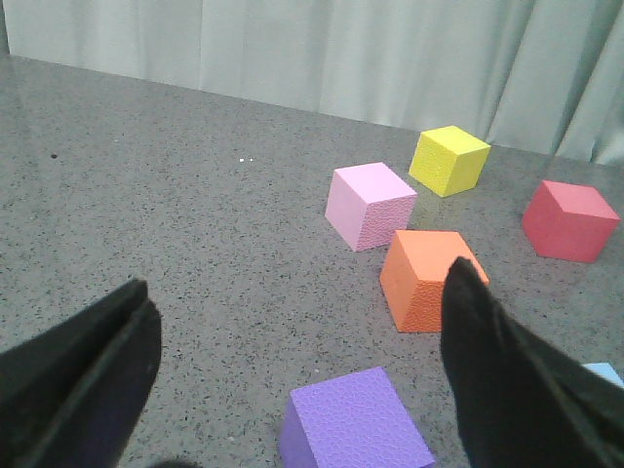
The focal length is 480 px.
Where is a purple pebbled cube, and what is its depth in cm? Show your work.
Location: (357, 425)
Edge pixels: (284, 417), (410, 417)
Size in pixels = 410 - 284 = 126 px
Physical size ~ 7.1 cm
Distance from the camera = focal length * physical size / size in pixels = 480 * 7.1 / 126 = 27.0 cm
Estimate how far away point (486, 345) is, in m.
0.091
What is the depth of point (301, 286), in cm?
41.6
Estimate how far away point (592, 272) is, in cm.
49.9
